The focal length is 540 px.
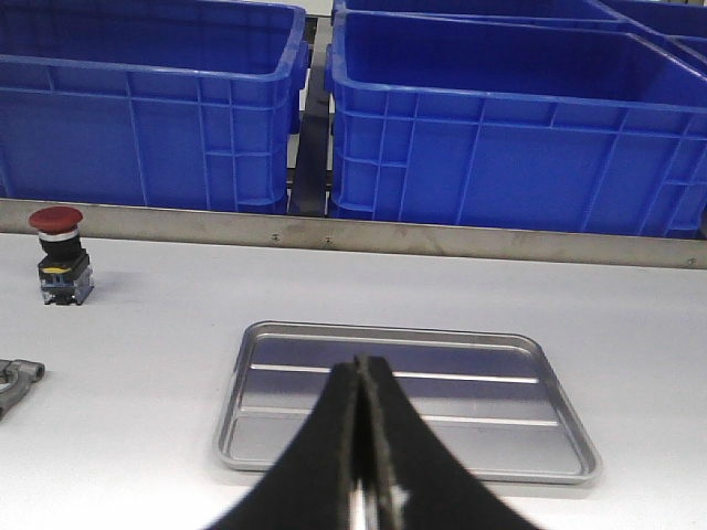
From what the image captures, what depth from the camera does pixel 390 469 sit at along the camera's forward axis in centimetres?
7.4

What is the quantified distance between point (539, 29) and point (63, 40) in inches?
26.29

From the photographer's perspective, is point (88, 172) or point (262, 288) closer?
point (262, 288)

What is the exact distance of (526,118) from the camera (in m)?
0.525

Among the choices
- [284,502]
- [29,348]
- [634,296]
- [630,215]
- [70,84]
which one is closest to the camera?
[284,502]

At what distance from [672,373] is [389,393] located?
1.422ft

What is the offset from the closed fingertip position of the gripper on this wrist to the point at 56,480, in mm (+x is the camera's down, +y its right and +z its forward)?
(97, -168, 192)

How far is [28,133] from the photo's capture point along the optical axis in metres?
0.532

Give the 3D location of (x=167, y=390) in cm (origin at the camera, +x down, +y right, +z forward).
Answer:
(9.6, -12.7, 38.1)

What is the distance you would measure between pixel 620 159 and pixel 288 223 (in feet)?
1.132

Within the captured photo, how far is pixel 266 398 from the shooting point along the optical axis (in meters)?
0.376

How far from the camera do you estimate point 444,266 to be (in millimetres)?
577

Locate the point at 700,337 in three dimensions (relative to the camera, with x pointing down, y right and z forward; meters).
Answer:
(0.076, 0.315, 0.492)

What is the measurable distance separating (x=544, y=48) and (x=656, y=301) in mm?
422

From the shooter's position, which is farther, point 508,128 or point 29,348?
point 508,128

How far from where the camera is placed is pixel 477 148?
544 mm

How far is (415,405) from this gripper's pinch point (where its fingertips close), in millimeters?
279

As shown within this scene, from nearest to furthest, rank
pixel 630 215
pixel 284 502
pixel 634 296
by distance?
pixel 284 502
pixel 634 296
pixel 630 215

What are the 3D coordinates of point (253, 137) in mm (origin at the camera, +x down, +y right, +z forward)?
(-113, -95, 537)

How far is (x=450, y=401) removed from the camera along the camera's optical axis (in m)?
0.389

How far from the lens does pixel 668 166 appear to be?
1.821 ft

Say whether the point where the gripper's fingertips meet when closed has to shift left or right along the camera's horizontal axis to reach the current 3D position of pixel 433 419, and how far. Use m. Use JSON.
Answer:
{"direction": "right", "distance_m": 0.054}

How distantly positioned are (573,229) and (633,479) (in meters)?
0.319

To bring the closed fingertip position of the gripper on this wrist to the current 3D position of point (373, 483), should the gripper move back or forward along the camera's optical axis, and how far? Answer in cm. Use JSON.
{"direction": "back", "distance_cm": 3.2}

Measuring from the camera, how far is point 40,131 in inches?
20.91

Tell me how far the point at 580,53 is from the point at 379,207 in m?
0.435

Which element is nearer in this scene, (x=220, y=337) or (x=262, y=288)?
(x=220, y=337)
